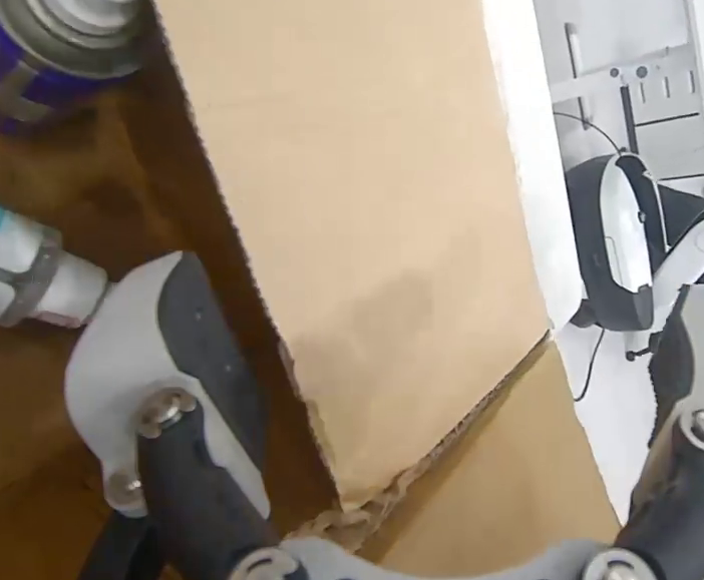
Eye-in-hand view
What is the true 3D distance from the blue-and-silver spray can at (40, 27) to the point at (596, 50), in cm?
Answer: Roughly 281.3 cm.
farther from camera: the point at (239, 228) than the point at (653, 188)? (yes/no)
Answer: No.
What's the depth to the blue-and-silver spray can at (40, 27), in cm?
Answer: Roughly 13.5 cm.
